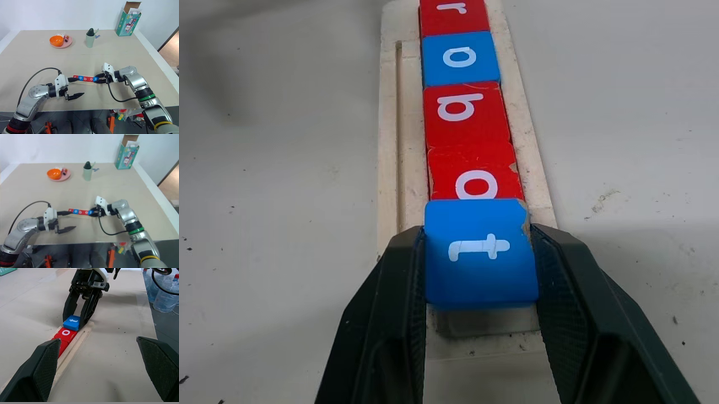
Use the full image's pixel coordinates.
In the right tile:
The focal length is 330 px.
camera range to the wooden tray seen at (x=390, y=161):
12.7 centimetres.
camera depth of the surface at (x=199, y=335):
10.5 centimetres.
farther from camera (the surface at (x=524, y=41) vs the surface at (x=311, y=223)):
The surface at (x=524, y=41).
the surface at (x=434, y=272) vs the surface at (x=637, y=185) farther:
The surface at (x=637, y=185).
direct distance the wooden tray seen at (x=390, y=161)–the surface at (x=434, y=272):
5.4 centimetres.
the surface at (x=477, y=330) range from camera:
9.8 centimetres.
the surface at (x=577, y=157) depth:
12.7 centimetres.
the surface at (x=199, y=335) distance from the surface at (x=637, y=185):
15.7 centimetres.
